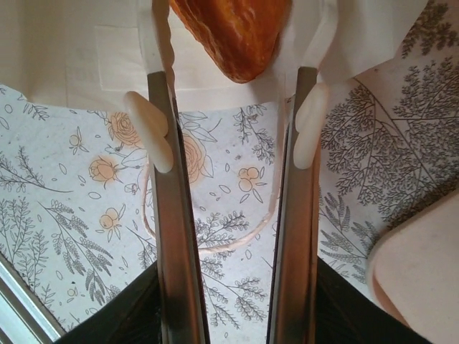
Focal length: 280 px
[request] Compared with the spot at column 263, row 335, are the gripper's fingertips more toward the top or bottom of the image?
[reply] top
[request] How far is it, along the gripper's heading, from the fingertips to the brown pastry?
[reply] 83 millimeters
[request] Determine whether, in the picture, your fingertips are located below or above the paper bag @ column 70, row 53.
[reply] below
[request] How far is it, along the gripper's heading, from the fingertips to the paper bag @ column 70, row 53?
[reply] 136 millimeters
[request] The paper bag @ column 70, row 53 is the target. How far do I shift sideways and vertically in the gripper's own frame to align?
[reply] 113 millimeters to the left; 60 millimeters up
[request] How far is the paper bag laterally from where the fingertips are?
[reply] 113 millimeters to the left
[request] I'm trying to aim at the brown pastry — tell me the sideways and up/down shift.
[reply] 2 millimeters to the right; 73 millimeters up
